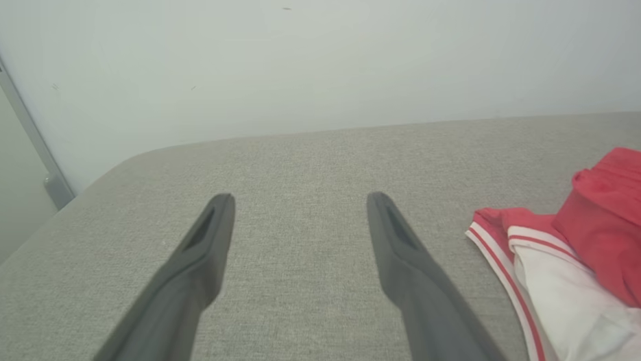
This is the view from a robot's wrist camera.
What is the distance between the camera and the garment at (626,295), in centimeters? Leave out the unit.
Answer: 18.5
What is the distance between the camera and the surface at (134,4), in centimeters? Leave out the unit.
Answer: 58.7
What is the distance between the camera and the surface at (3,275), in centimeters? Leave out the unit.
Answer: 31.5
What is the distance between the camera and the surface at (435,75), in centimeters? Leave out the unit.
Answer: 61.8
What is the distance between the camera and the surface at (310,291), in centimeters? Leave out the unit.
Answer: 24.5
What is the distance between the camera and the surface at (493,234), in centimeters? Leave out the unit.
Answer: 25.2
